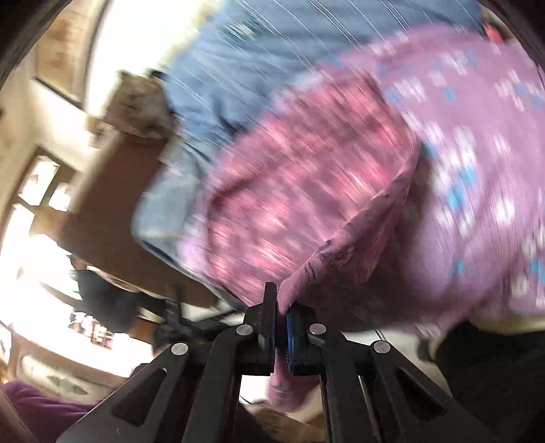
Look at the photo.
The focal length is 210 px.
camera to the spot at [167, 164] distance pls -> 847 millimetres, roughly.
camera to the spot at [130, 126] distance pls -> 680 millimetres, roughly.
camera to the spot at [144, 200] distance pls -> 775 millimetres, roughly.
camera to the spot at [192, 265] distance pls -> 507 millimetres, roughly.
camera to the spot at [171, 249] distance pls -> 625 millimetres, roughly.
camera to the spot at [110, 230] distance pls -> 666 millimetres, roughly.
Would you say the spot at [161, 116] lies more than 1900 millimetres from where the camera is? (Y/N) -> N
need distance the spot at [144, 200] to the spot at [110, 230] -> Somewhere around 203 millimetres.
